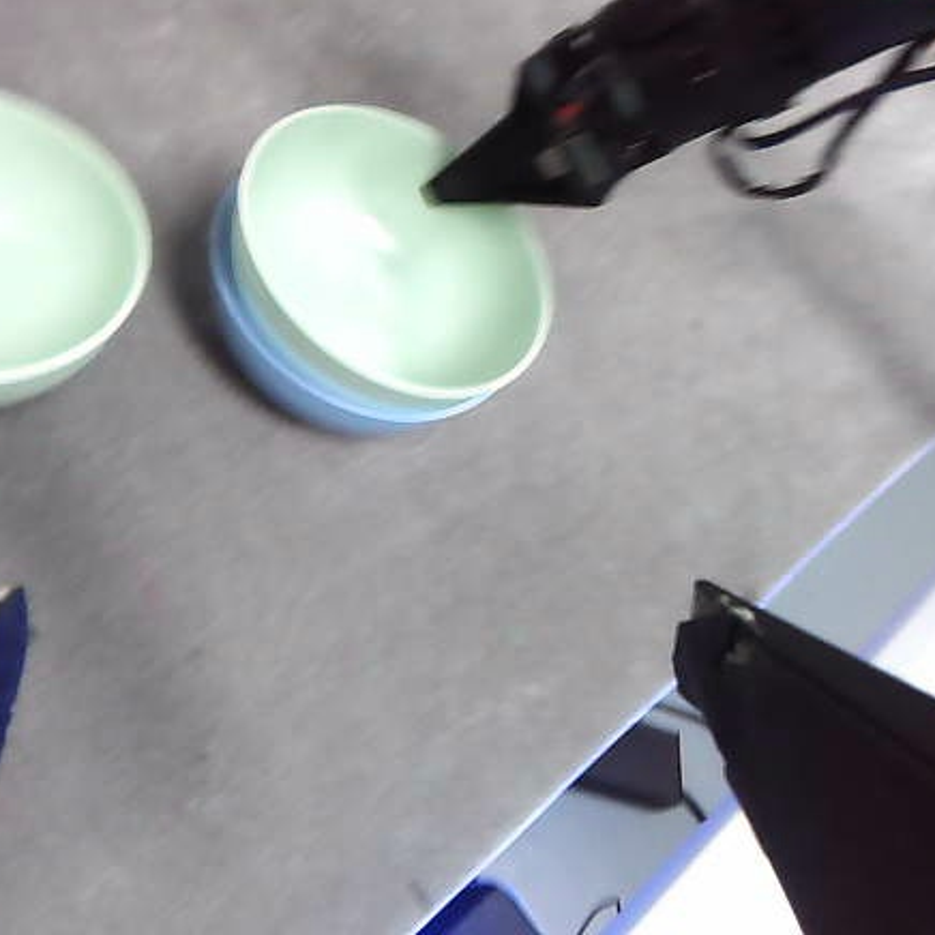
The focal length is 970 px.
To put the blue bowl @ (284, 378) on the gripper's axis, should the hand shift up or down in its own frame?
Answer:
In the gripper's frame, the vertical direction toward the blue bowl @ (284, 378) is down.
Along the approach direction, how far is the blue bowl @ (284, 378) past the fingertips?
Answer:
Along where the gripper points, the separation between its tips and the blue bowl @ (284, 378) is 25.4 centimeters.
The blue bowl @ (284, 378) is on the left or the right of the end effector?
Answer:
In this image, the blue bowl @ (284, 378) sits on the gripper's left.
